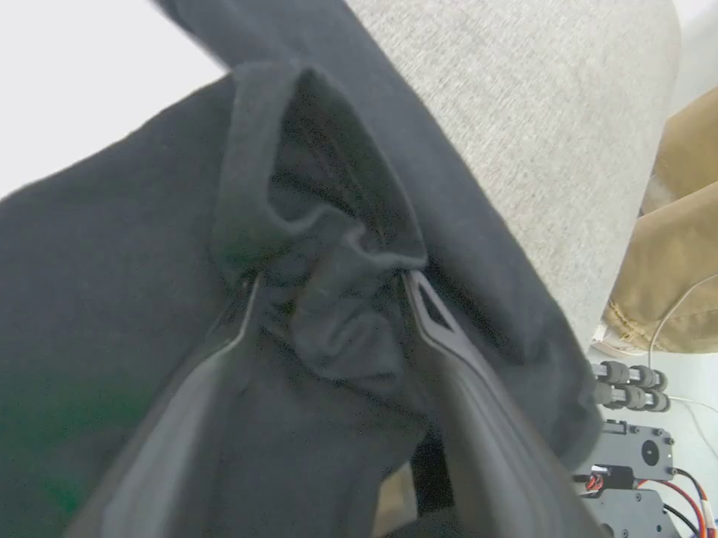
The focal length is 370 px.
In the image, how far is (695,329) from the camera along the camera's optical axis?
637mm

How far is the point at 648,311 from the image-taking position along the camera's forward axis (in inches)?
26.59

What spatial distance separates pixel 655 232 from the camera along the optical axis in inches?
24.74

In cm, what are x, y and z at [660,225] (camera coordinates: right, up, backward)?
(48.0, 7.0, -62.5)

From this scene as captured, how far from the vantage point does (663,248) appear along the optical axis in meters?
0.62

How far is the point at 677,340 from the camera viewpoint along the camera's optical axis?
0.67 m

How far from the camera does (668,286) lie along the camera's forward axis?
628mm

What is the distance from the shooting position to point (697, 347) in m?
0.66

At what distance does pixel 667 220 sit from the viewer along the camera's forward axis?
61.7 cm

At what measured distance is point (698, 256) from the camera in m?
0.58

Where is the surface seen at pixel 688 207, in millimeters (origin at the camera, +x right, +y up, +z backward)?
(497, 94, -590)
